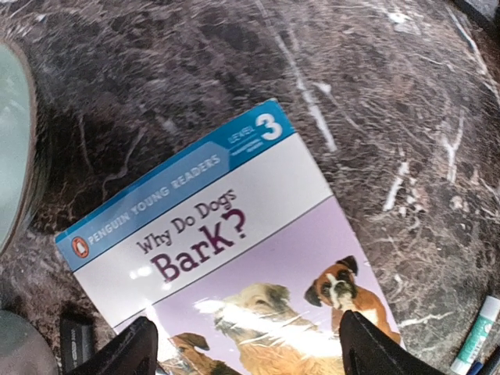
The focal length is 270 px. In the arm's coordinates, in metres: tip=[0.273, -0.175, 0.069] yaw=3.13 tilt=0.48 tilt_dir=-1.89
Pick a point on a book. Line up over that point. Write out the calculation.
Book: at (234, 258)
Spot straight below the gripper: (235, 290)
Error right in the picture ~ 0.000 m
Error up in the picture ~ 0.019 m
Picture right, in the arm's axes = (cos(yaw), sin(yaw)) = (cos(3.13), sin(3.13)) = (-1.000, 0.012)
Picture up, in the arm's axes = (-sin(yaw), cos(yaw)) = (-0.012, -1.000)
Move = error right * picture right + error up * picture up = 0.000 * (-1.000, 0.012) + 0.019 * (-0.012, -1.000) = (0.000, -0.019) m
Target = tip + move = (0.273, -0.175) + (0.000, -0.019) = (0.273, -0.194) m
Length of the move = sqrt(0.000**2 + (-0.019)**2) = 0.019 m
Already lined up (within 0.02 m)? 0.019 < 0.02, so yes
